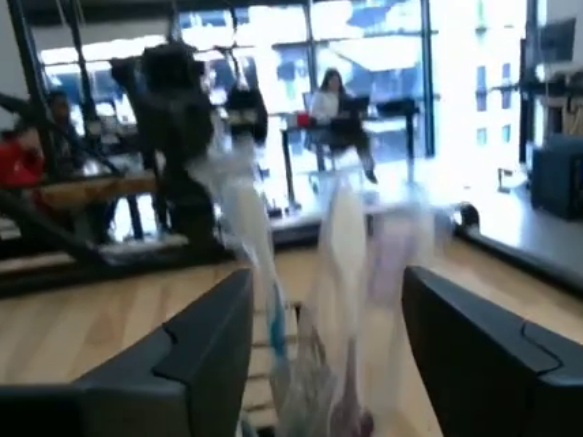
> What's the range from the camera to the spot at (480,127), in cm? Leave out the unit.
443.6
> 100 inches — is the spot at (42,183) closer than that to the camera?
yep
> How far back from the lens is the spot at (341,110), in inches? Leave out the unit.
144.8
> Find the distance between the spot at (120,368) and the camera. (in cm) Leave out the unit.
6.0
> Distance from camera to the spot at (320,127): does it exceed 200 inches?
nope
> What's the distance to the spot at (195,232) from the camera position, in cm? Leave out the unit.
64.6
